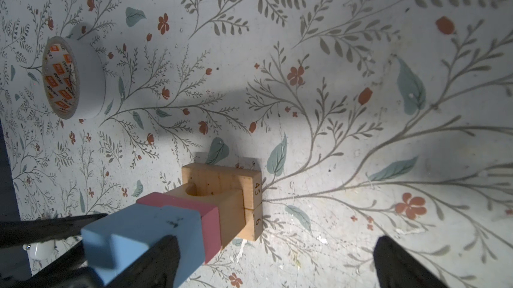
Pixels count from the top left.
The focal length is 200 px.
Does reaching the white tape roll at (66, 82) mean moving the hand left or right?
For alignment with the white tape roll at (66, 82), the direction of travel is left.
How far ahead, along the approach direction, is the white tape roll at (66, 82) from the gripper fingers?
Only counting the approach direction, the white tape roll at (66, 82) is forward of the fingertip plane by 0.213 m.
